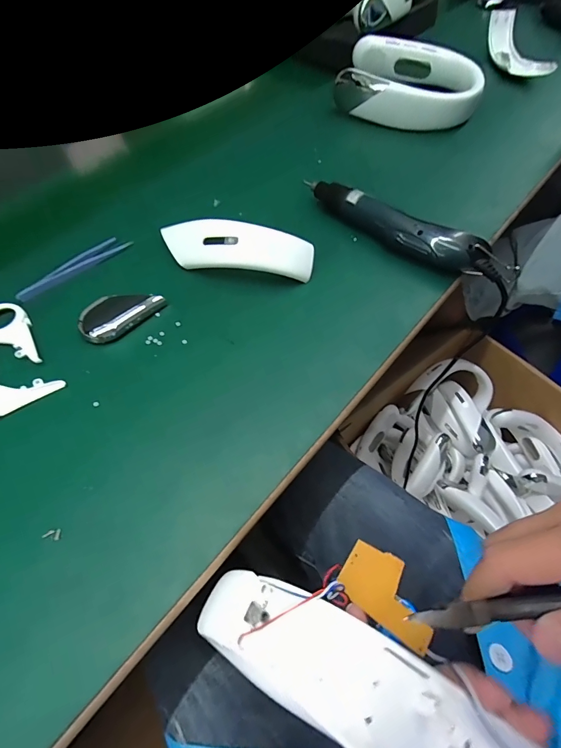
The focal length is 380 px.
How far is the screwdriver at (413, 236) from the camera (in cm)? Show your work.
Edge pixels: (315, 197), (495, 268)
True size parallel to the image plane ≈ 21.4 cm
Size in pixels = √((495 − 315)² + (268 − 197)²) = 193 px
Distance from the camera = focal length × true size ÷ size in pixels = 380 × 21.4 ÷ 193 = 42.1 cm
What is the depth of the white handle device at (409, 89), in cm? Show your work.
Edge pixels: (340, 71), (477, 105)
True size parallel to the image plane ≈ 21.6 cm
Size in pixels = √((477 − 340)² + (105 − 71)²) = 141 px
Distance from the camera = focal length × true size ÷ size in pixels = 380 × 21.6 ÷ 141 = 58.2 cm
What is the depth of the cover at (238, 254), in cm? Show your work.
Edge pixels: (162, 238), (314, 256)
True size parallel to the image plane ≈ 15.6 cm
Size in pixels = √((314 − 162)² + (256 − 238)²) = 153 px
Distance from the camera = focal length × true size ÷ size in pixels = 380 × 15.6 ÷ 153 = 38.7 cm
